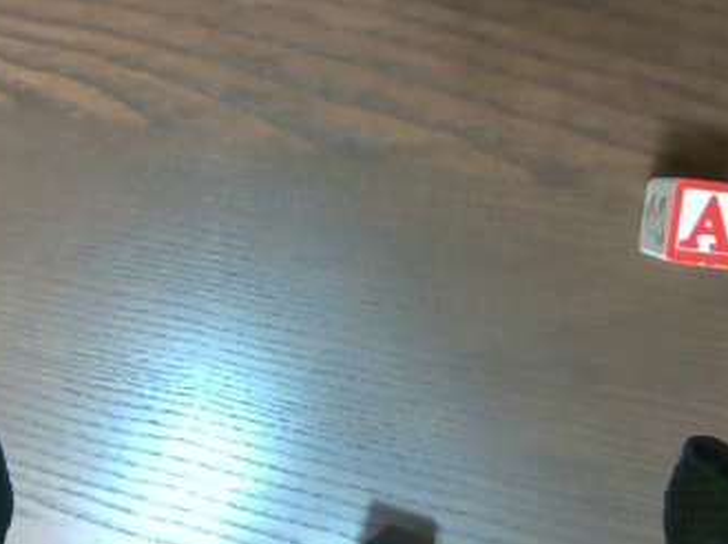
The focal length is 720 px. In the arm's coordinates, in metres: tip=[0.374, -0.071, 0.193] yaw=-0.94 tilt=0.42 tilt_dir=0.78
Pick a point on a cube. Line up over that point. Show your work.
Cube: at (702, 213)
Where the gripper would land: (360, 279)
Offset right in the image ≈ 0.121 m
Offset up in the image ≈ 0.030 m
Image right, in the arm's axes = (cos(yaw), sin(yaw)) = (cos(-0.94), sin(-0.94)) = (0.590, -0.808)
Image up, in the arm's axes = (-sin(yaw), cos(yaw)) = (0.808, 0.590)
Move = offset right * image right + offset up * image up = 0.121 * (0.590, -0.808) + 0.030 * (0.808, 0.590) = (0.096, -0.080) m
Goal = tip + move = (0.374, -0.071) + (0.096, -0.080) = (0.470, -0.151) m
Length of the move = sqrt(0.096^2 + (-0.080)^2) = 0.125 m
Lined up to begin with (within 0.02 m)? 0.125 >= 0.02, so no
